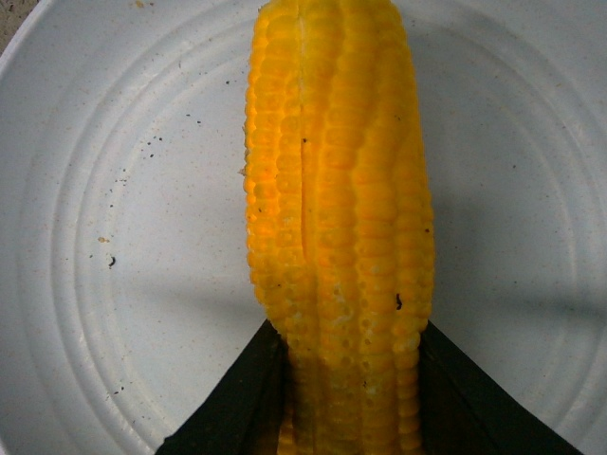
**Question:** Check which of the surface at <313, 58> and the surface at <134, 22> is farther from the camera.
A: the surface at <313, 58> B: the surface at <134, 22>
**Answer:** B

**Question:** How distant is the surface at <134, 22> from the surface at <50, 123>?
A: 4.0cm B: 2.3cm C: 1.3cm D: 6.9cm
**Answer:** A

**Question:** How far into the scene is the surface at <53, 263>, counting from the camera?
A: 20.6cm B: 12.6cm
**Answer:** B

